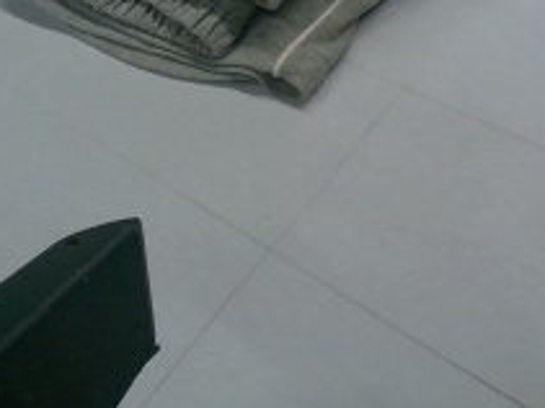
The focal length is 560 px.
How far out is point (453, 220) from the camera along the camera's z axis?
19.9cm

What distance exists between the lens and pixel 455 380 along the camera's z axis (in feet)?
0.56

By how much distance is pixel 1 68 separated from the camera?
29.0 cm

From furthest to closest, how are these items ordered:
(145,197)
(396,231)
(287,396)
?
(145,197) → (396,231) → (287,396)

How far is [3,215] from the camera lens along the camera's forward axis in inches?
9.51

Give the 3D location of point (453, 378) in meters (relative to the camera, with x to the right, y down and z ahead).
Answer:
(0.057, 0.055, 0.170)

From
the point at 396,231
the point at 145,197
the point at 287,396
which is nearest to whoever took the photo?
the point at 287,396

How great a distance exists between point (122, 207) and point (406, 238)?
111mm

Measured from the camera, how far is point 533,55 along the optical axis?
233mm

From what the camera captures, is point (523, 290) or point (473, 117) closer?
point (523, 290)

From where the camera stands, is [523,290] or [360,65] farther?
[360,65]

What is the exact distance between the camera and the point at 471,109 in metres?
0.22

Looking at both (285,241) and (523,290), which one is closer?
(523,290)

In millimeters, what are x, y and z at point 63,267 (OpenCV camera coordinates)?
(-27, 9, 81)

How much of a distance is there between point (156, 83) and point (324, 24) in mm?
81

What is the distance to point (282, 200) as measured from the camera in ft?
0.72

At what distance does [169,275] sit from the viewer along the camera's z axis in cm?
21.2

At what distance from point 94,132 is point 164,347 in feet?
0.35

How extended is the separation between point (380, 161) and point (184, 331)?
0.316 feet

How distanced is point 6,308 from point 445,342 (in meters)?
0.14

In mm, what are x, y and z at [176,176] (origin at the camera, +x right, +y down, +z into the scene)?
(-37, -11, 235)

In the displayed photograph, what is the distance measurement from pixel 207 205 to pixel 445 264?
3.68 inches

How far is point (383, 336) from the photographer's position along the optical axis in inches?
7.17
